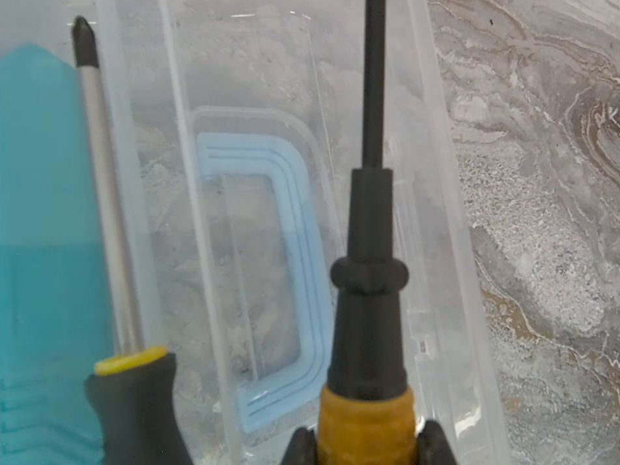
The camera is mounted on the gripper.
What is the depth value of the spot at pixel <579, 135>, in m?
0.26 m
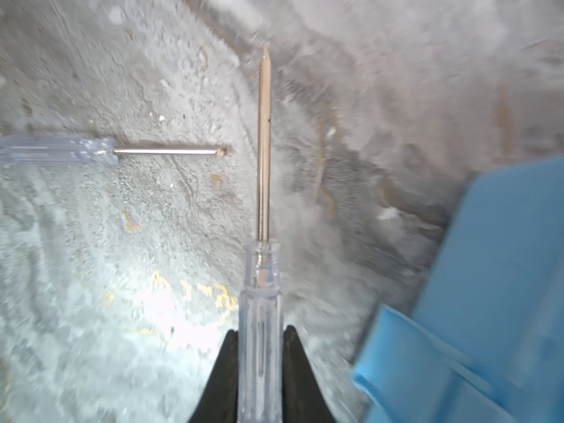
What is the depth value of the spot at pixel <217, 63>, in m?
0.15 m
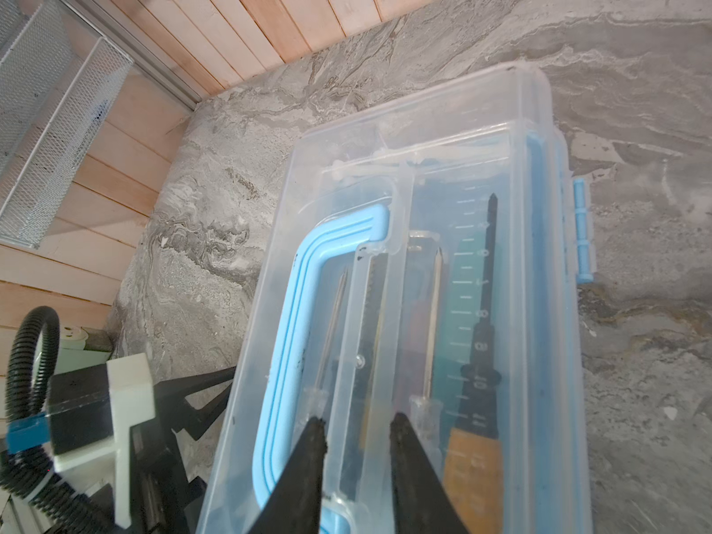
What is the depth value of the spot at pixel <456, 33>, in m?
0.32 m
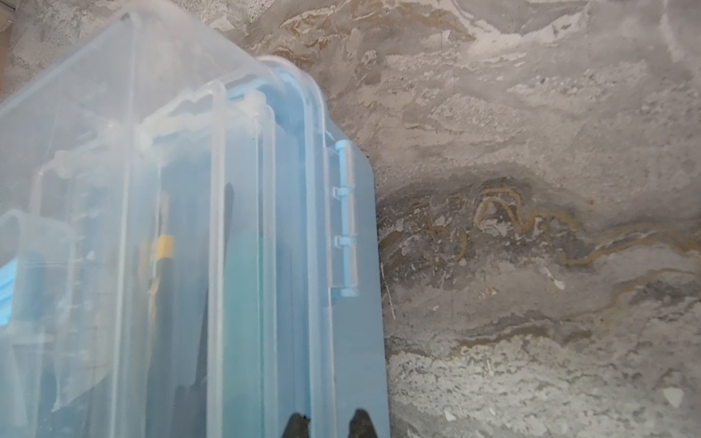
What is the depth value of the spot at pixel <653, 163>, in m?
0.14 m
